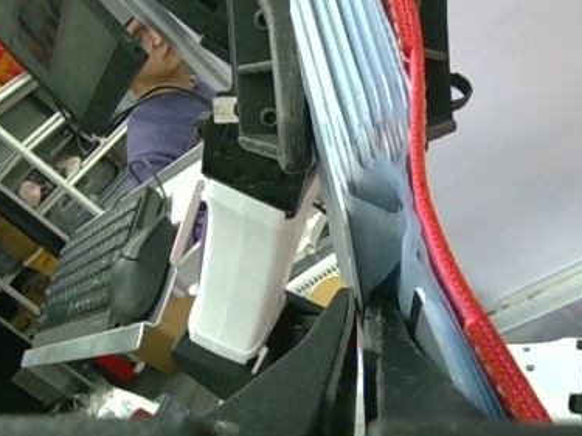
How far do you reckon point (449,186) is from point (405,315)?
Options: 0.623 meters | 0.409 meters
0.623 meters
If you measured straight from point (568,273) to point (536,55) with a ruler, what would you get?
Options: 0.105 meters | 0.267 meters | 0.167 meters | 0.066 meters
0.267 meters
point (536,55) or point (570,249) nearer to camera
Options: point (570,249) | point (536,55)
point (536,55)
which is nearer, point (449,186) or point (405,315)
Options: point (405,315) | point (449,186)
point (405,315)
Camera distance of point (98,183)?
Options: 4.543 meters | 2.823 meters
4.543 meters
